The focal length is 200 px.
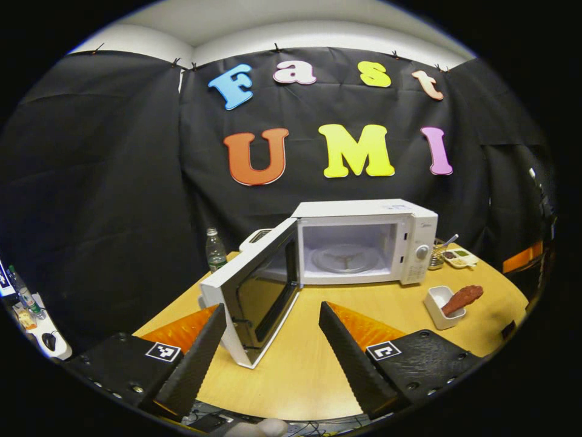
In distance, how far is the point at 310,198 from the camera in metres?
0.86

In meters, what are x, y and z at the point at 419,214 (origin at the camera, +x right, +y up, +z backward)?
(0.325, 0.013, -0.413)

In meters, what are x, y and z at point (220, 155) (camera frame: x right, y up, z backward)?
(-0.324, 0.338, -0.825)

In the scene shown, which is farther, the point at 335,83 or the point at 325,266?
the point at 335,83

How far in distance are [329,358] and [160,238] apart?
2.688ft

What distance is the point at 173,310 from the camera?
40.4cm

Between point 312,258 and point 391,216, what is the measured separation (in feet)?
1.01

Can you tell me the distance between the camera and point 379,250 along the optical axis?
1.988 ft

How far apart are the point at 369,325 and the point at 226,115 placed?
40.57 inches

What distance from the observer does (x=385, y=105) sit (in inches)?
28.80

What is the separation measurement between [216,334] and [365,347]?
9.9cm

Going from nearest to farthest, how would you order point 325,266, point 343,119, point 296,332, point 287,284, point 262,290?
point 262,290, point 296,332, point 287,284, point 325,266, point 343,119

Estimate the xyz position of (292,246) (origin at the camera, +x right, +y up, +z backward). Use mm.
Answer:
(4, -78, -477)

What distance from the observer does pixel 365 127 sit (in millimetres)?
775

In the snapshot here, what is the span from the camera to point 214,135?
31.70 inches

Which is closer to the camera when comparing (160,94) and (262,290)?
(262,290)

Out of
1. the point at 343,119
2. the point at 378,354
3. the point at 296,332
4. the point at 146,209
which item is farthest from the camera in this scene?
the point at 343,119

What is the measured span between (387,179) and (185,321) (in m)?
0.92

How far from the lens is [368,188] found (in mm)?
830

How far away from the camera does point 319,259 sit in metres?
0.63

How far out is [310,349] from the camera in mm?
296

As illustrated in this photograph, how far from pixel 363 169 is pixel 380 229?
368mm
